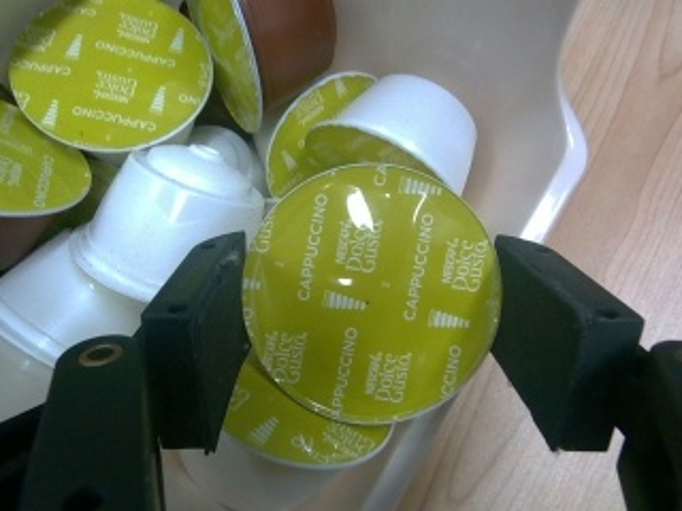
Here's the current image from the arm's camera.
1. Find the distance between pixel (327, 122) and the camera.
Approximately 12.9 centimeters.
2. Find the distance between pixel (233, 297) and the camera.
Approximately 8.4 centimeters.
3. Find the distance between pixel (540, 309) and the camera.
Approximately 8.0 centimeters.
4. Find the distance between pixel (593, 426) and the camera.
Approximately 7.4 centimeters.
